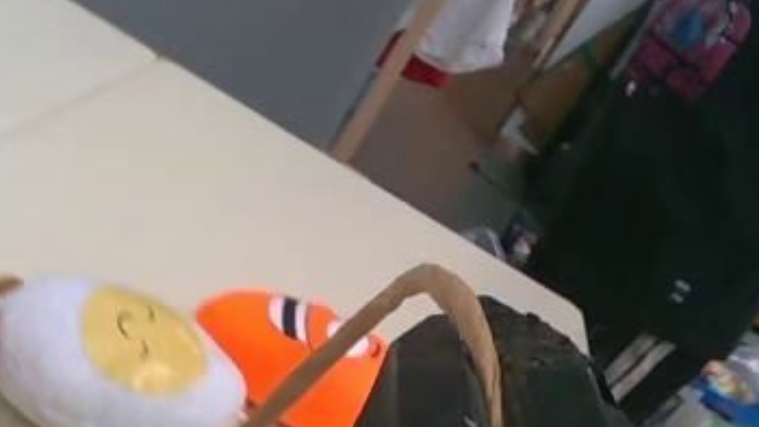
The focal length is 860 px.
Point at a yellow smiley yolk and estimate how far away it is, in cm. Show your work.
Position in the image: (137, 341)
Edge pixels: (82, 312), (200, 376)
Apparent size = sqrt((200 - 82)^2 + (376 - 312)^2) = 134 px
Real size ≈ 4.9 cm
Depth = focal length * real size / apparent size = 860 * 4.9 / 134 = 31.4 cm
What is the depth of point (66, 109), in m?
0.498
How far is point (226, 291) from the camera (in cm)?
43.9
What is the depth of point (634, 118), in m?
0.980
